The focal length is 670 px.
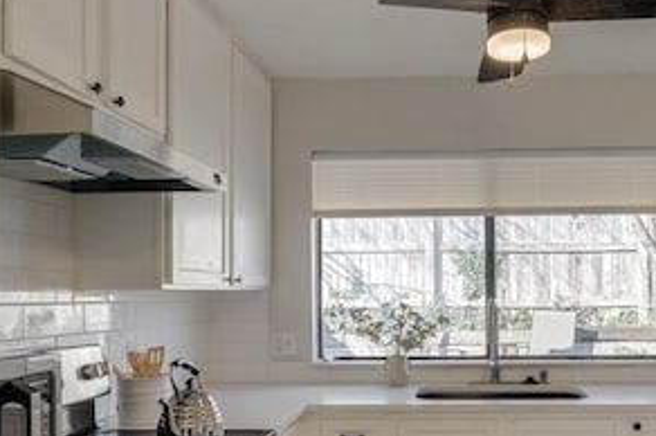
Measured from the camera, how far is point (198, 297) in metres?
3.40

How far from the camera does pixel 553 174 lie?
10.7 ft

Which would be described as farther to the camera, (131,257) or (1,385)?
(131,257)

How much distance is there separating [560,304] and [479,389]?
2.10 ft

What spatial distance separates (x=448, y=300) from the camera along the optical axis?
11.1ft

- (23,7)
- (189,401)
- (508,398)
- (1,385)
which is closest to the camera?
(1,385)

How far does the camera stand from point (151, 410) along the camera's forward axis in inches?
90.5

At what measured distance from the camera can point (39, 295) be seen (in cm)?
219

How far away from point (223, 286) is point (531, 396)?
1.50m

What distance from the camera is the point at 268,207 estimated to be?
3461 millimetres

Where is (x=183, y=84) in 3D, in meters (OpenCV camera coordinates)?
(-0.48, -0.45, 2.50)

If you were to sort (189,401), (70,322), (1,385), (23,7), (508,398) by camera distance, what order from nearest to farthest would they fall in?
(1,385), (23,7), (189,401), (70,322), (508,398)

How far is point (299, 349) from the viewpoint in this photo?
3.43 m

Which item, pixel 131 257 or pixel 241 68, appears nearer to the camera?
pixel 131 257

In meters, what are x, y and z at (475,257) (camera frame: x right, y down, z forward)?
(0.77, 0.21, 3.39)

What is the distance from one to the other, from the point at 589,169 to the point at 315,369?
1722mm

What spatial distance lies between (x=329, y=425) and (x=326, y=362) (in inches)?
26.5

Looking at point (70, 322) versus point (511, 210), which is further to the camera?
point (511, 210)

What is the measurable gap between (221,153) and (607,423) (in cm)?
192

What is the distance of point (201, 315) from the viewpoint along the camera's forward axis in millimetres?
3407

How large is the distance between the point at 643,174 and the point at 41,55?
268 centimetres

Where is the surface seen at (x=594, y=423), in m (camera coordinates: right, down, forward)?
(1.09, 0.84, 2.55)

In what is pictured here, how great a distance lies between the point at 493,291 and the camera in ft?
11.0
